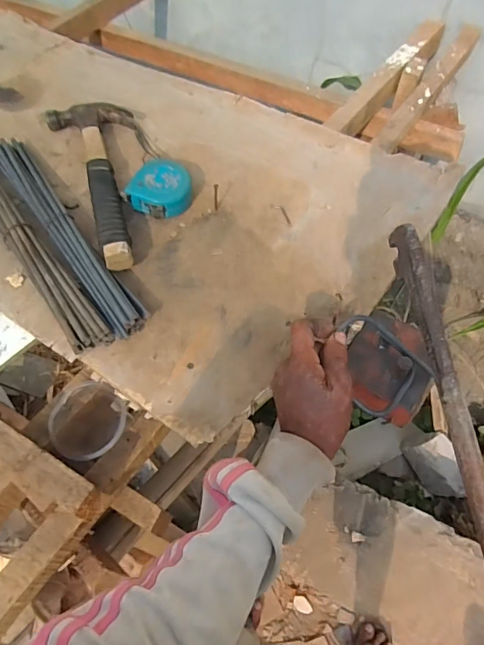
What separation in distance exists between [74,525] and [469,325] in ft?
4.602

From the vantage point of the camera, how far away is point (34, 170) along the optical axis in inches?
25.33

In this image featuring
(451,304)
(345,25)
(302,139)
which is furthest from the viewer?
(451,304)

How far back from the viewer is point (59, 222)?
1.925ft

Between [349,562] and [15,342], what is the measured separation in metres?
1.121

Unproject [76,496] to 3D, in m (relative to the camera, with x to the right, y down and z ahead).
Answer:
(-0.165, 0.174, 0.444)

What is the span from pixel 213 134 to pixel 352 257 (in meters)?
0.313

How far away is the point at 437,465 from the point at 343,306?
1.379 meters

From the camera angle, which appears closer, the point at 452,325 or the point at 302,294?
the point at 302,294

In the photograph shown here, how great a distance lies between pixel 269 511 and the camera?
37.1 cm

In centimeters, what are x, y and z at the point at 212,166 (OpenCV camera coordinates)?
(-4.4, -23.0, 65.7)

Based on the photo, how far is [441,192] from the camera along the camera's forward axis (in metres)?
0.584

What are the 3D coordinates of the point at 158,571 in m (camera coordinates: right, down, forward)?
(-0.066, 0.197, 0.351)

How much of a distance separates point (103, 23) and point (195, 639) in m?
1.366

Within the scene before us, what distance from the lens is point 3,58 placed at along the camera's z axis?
0.830 meters

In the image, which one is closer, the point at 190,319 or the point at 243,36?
the point at 190,319

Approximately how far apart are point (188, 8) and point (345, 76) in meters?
0.515

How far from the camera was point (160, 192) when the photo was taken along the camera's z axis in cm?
58.6

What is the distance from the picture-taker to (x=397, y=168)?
2.034 feet

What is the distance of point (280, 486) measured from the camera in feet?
1.259

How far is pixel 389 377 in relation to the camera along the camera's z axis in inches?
18.81

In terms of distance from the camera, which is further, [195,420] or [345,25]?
[345,25]

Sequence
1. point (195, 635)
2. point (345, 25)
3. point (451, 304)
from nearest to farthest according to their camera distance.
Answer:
point (195, 635)
point (345, 25)
point (451, 304)
